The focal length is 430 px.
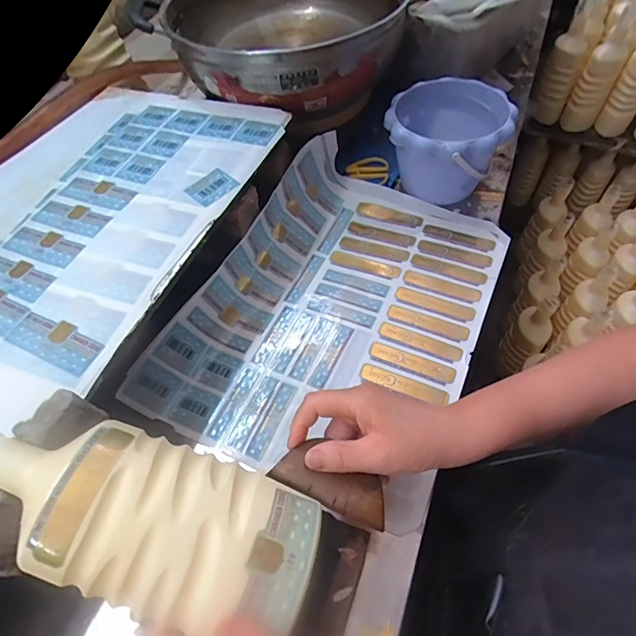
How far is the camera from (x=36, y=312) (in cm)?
39.0

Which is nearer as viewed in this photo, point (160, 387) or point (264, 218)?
point (160, 387)

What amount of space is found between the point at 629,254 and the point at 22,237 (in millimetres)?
1174

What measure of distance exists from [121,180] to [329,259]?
26.1 centimetres

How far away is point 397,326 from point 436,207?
8.10 inches

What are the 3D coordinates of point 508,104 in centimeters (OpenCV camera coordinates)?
(23.2, -25.8, 51.8)

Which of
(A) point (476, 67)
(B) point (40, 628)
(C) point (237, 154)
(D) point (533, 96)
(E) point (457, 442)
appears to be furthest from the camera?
(D) point (533, 96)

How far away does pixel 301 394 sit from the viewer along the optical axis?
0.45 meters

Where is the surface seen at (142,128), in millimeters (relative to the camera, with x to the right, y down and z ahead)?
(-219, -236, 539)

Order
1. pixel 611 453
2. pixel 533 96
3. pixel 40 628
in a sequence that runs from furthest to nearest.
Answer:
pixel 533 96 → pixel 40 628 → pixel 611 453

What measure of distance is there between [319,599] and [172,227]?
355mm

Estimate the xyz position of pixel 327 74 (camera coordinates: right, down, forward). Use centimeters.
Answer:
(1.2, -28.4, 50.2)

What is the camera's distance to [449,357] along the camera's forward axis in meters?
0.46

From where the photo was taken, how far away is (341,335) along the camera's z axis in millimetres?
490

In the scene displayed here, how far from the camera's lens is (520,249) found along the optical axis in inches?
47.36

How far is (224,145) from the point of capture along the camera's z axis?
1.629ft

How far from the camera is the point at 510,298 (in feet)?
3.54

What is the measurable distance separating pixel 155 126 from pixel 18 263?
234mm

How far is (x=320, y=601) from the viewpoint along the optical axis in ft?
1.04

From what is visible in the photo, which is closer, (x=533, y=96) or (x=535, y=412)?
(x=535, y=412)

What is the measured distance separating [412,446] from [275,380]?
0.647 ft

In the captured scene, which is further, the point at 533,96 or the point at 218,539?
the point at 533,96

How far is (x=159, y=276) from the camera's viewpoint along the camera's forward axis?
1.308 ft
